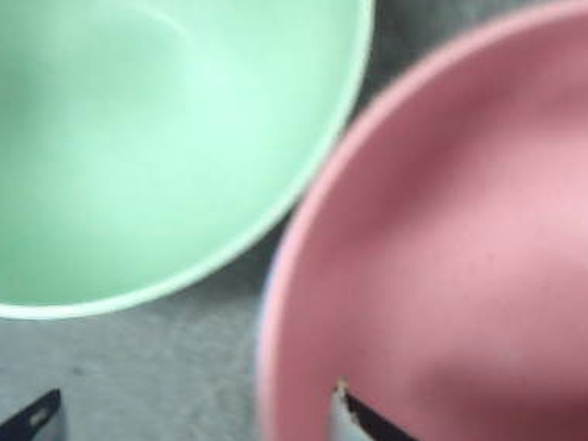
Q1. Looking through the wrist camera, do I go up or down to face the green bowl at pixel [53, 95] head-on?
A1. up

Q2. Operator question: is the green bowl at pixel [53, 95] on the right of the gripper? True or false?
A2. false

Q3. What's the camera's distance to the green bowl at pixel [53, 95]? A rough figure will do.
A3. around 23cm

